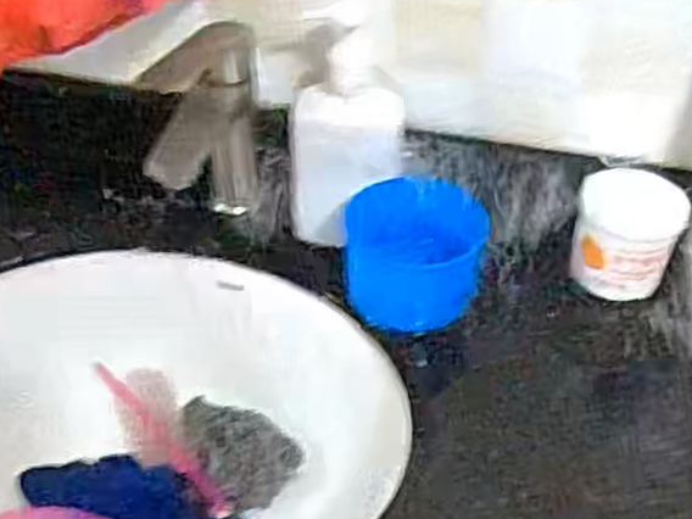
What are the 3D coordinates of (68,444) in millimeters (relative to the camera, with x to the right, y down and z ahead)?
(-236, 158, 764)

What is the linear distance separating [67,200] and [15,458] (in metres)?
0.218

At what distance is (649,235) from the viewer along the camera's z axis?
667mm

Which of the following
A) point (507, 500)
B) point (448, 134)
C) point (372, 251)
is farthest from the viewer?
point (448, 134)

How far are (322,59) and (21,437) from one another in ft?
1.292

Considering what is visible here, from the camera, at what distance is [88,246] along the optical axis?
756 millimetres

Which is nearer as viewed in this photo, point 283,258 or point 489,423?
point 489,423

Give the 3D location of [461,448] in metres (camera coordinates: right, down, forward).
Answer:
(0.080, 0.132, 0.608)

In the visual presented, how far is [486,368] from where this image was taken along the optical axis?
66.2 centimetres

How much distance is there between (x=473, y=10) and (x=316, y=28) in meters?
0.121

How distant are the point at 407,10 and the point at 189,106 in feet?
0.590

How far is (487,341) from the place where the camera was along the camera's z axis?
2.213 feet

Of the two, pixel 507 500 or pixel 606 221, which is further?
pixel 606 221

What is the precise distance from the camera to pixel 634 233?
668mm

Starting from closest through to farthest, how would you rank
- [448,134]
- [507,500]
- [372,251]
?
[507,500] → [372,251] → [448,134]

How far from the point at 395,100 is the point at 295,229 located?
13.7 centimetres

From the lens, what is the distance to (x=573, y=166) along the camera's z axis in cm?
72.0

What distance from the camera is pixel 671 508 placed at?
553mm

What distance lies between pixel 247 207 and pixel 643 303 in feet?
1.108

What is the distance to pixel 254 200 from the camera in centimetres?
76.3

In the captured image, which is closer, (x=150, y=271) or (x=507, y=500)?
(x=507, y=500)

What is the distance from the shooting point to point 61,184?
30.19 inches

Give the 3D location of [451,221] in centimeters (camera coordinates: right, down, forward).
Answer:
(8.0, -2.9, 66.8)
